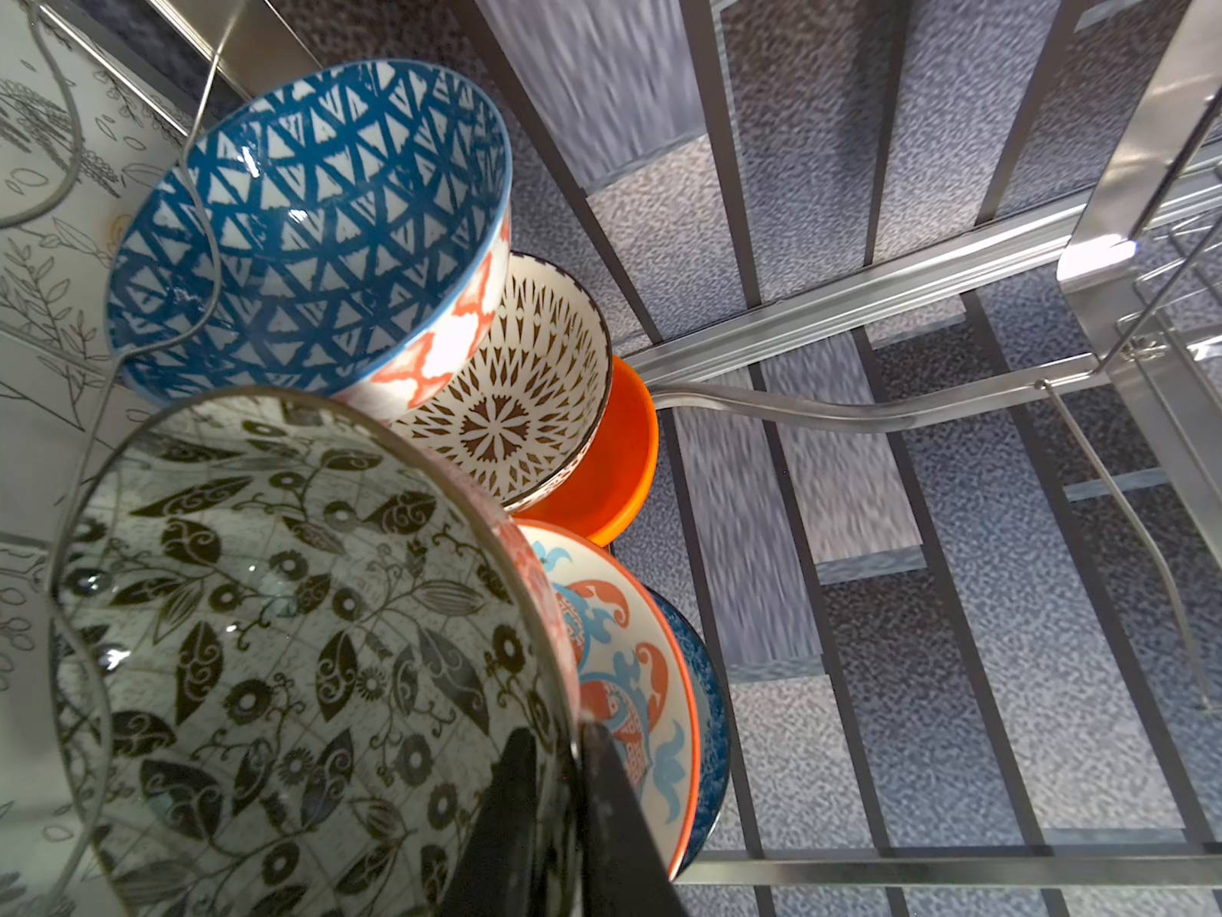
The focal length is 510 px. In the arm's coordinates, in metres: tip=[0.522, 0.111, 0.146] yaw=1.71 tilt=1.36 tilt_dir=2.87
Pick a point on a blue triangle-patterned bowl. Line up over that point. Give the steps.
Blue triangle-patterned bowl: at (354, 173)
Spot straight below the gripper: (439, 766)
Offset right in the picture: about -0.053 m
Offset up in the picture: about 0.164 m
Picture right, in the arm's axes = (cos(yaw), sin(yaw)) = (cos(1.71), sin(1.71)) = (-0.139, 0.990)
Picture up, in the arm's axes = (-sin(yaw), cos(yaw)) = (-0.990, -0.139)
Move = offset right * picture right + offset up * picture up = -0.053 * (-0.139, 0.990) + 0.164 * (-0.990, -0.139) = (-0.155, -0.075) m
Target = tip + move = (0.522, 0.111) + (-0.155, -0.075) = (0.367, 0.036) m
Distance to move = sqrt((-0.155)^2 + (-0.075)^2) = 0.172 m
Lined up already (within 0.02 m)? 0.172 >= 0.02, so no
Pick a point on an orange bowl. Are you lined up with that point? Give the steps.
Orange bowl: at (629, 463)
Spot straight below the gripper: (439, 766)
Offset right in the picture: about 0.103 m
Offset up in the picture: about 0.137 m
Picture right, in the arm's axes = (cos(yaw), sin(yaw)) = (cos(1.71), sin(1.71)) = (-0.139, 0.990)
Picture up, in the arm's axes = (-sin(yaw), cos(yaw)) = (-0.990, -0.139)
Move = offset right * picture right + offset up * picture up = 0.103 * (-0.139, 0.990) + 0.137 * (-0.990, -0.139) = (-0.150, 0.083) m
Target = tip + move = (0.522, 0.111) + (-0.150, 0.083) = (0.372, 0.194) m
Distance to move = sqrt((-0.150)^2 + 0.083^2) = 0.171 m
Lined up (within 0.02 m)? 0.171 >= 0.02, so no
